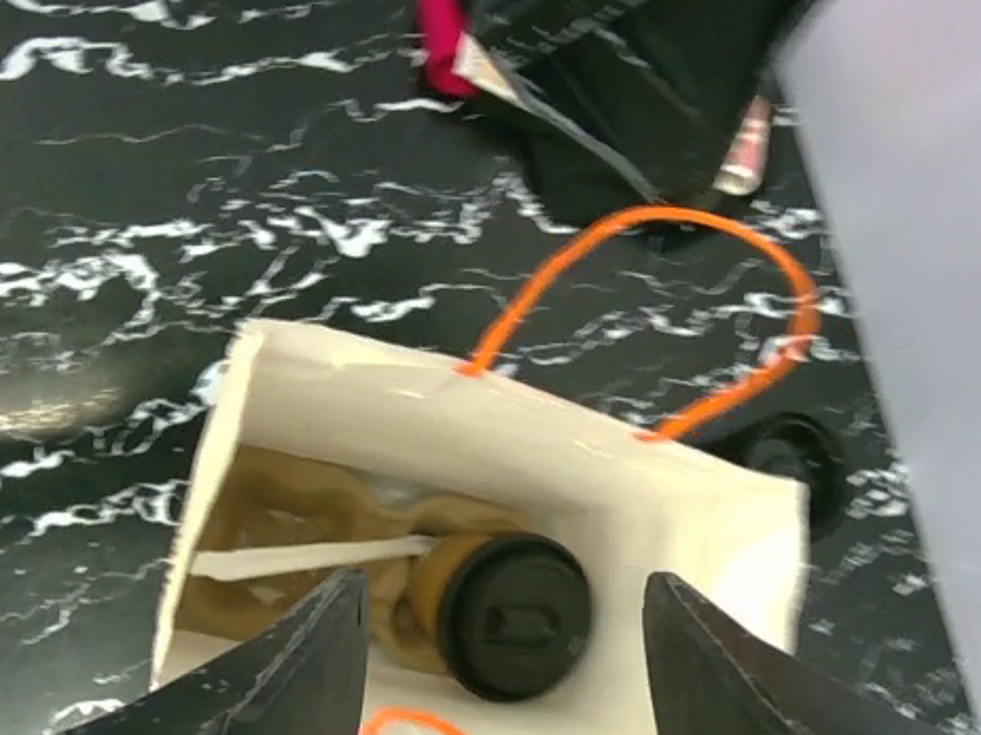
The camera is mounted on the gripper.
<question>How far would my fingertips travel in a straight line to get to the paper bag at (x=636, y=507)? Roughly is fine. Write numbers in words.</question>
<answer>two hundred sixty millimetres</answer>
